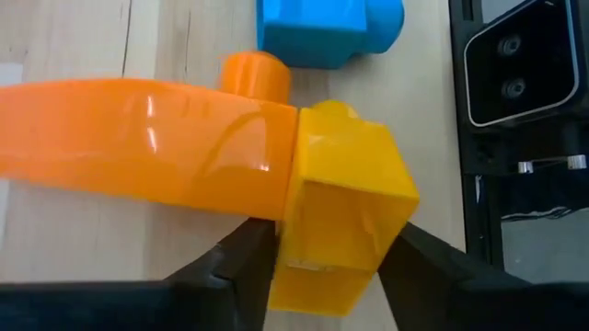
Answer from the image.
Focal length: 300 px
I'd like the distance from the camera to the blue block located at column 328, row 33. Answer: approx. 11 centimetres
What distance is the long curved orange block located at column 147, row 138 from the camera at? Answer: approx. 9 centimetres
The point at column 127, row 224 or the yellow block located at column 345, row 202: which one is nearer the camera? Answer: the yellow block located at column 345, row 202
does the point at column 153, row 156 sit closer to the lens than the point at column 84, row 17 does Answer: yep
